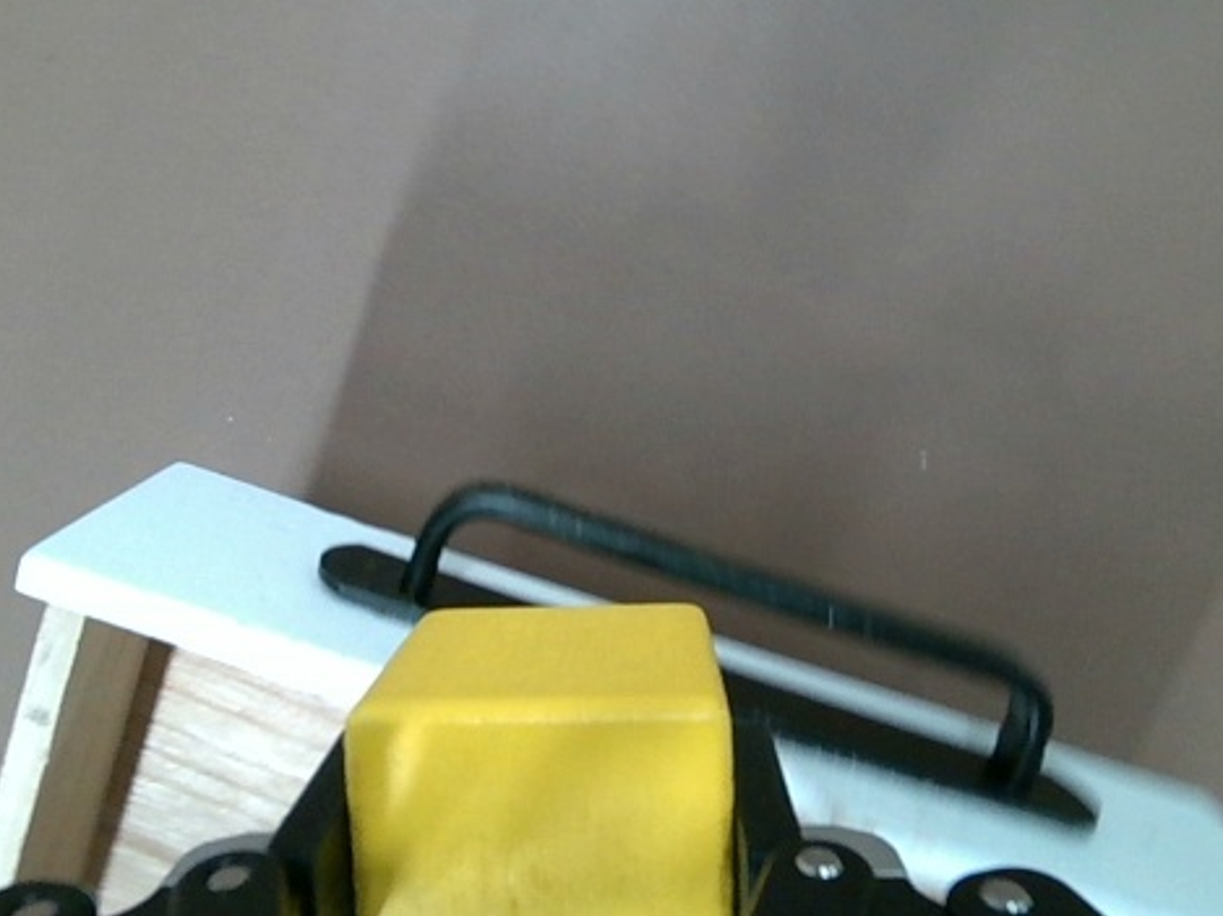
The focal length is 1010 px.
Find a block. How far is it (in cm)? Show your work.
Pixel: (541, 776)
Edges: (353, 815), (731, 815)
Size in the image = 731 − 353 = 378 px
Physical size ≈ 4.9 cm
Distance = focal length × physical size ÷ size in the image = 1010 × 4.9 ÷ 378 = 13.1 cm
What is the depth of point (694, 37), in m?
0.357
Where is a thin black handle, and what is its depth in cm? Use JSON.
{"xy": [488, 502], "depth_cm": 23.7}
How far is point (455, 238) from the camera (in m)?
0.373
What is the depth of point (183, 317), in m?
0.380
